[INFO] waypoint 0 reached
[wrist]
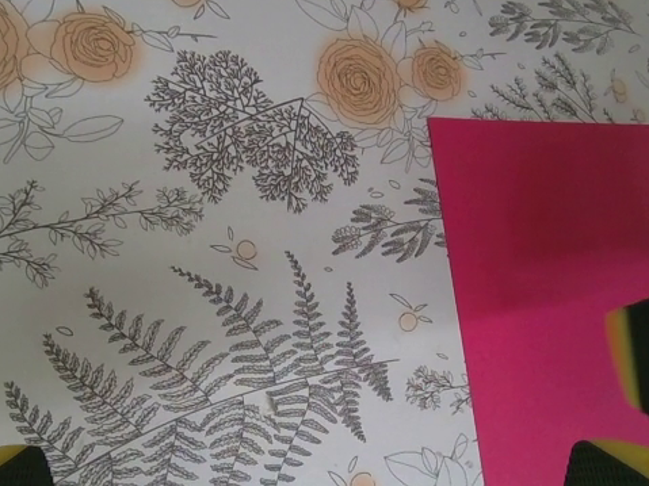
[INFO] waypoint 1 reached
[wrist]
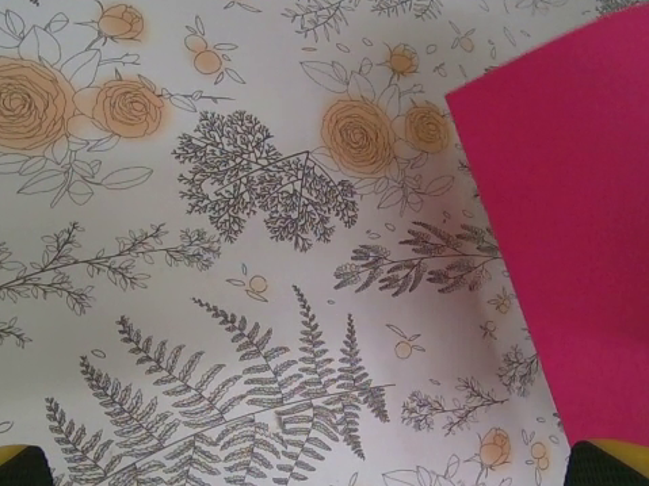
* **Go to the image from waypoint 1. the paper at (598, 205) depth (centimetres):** 18.4
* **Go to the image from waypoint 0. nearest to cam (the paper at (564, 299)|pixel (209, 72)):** pixel (209, 72)
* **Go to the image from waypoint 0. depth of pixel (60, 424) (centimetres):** 16.0
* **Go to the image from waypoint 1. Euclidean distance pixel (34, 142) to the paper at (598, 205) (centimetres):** 20.7
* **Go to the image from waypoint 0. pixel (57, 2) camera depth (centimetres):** 18.5
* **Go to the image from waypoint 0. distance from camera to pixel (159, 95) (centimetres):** 19.4
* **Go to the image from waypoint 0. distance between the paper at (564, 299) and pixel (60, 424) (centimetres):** 22.2
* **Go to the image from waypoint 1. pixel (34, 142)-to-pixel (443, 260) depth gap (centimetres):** 6.3
